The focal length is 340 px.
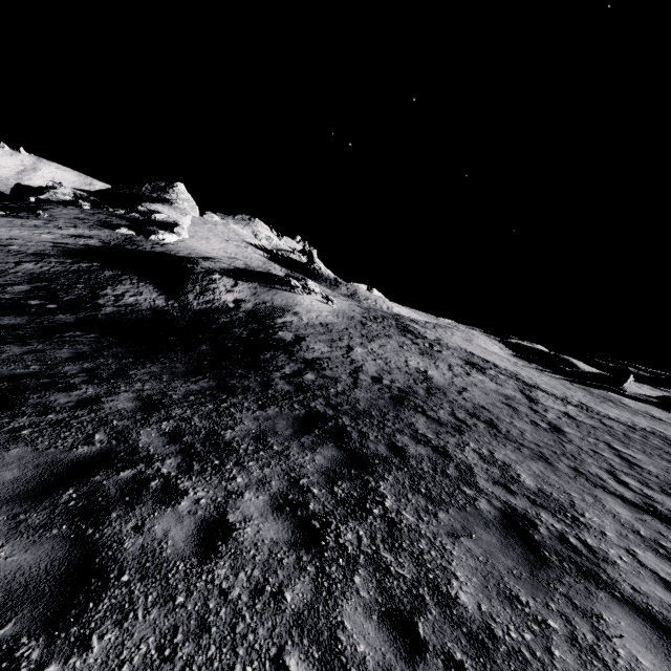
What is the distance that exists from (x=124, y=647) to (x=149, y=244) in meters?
45.0

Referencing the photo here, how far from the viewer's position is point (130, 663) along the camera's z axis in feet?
7.30

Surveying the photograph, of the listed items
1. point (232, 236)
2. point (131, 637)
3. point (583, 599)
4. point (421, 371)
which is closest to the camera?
point (131, 637)

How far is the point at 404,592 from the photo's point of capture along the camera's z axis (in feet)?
10.8

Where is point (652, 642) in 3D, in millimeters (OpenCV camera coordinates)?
(3198, 3092, 3383)

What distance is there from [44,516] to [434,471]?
5521 millimetres

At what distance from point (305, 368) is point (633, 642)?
9.99 metres

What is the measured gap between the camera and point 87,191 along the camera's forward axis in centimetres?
6194

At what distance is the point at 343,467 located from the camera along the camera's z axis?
5621 millimetres

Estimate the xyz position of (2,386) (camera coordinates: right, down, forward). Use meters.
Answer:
(-6.01, 0.92, 6.06)

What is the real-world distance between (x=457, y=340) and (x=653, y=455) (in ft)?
83.3

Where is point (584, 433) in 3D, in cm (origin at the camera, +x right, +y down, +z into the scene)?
(913, 359, 1230)

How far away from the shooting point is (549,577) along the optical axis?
13.0 feet

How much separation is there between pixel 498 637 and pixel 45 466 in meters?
5.17

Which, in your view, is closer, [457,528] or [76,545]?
[76,545]

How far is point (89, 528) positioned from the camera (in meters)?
3.24

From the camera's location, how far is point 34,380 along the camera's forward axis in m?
6.65

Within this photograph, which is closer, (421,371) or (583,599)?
(583,599)

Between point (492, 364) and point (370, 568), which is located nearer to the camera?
point (370, 568)

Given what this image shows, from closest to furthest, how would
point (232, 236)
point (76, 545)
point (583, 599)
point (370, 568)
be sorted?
1. point (76, 545)
2. point (370, 568)
3. point (583, 599)
4. point (232, 236)

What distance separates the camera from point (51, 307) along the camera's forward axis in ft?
48.3

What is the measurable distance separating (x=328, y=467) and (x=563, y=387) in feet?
99.6

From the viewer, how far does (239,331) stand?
16719 millimetres
